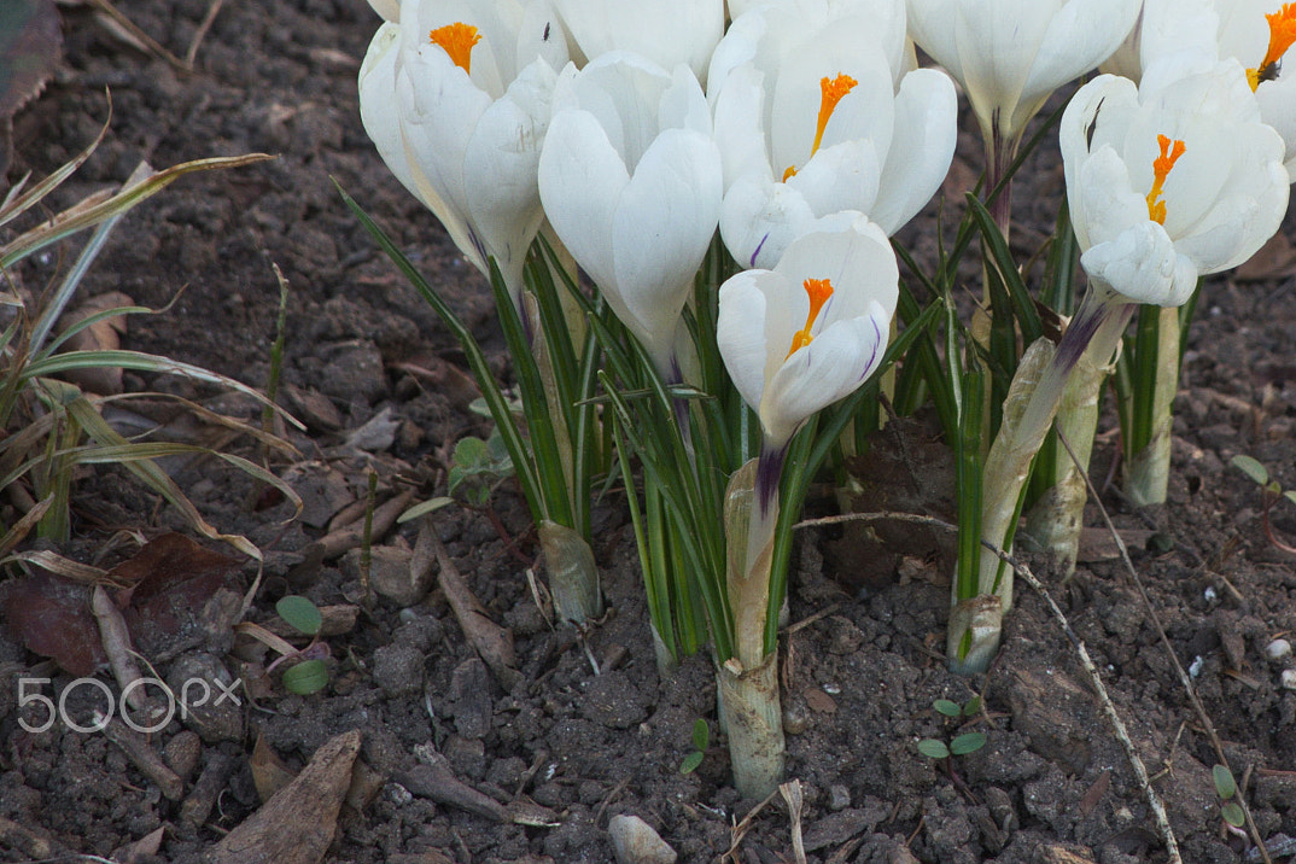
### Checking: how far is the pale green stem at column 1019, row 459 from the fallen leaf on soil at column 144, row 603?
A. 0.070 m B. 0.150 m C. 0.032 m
B. 0.150 m

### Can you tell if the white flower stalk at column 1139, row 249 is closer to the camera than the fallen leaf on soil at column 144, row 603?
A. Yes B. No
A. Yes

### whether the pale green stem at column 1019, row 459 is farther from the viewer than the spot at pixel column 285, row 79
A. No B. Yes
A. No

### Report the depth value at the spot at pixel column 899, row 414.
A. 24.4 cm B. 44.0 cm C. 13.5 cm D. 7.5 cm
B. 44.0 cm

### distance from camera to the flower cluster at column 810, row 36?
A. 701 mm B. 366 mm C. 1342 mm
B. 366 mm

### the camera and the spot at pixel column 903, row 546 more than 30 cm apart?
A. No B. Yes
B. Yes

